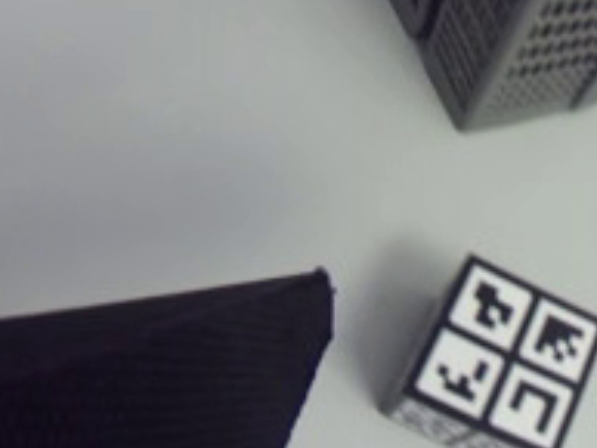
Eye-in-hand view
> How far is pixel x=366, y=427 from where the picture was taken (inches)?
11.3 in.
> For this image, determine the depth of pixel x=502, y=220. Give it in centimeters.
32.5 cm.
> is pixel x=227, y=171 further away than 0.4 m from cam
No.
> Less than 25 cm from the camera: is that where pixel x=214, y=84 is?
No.
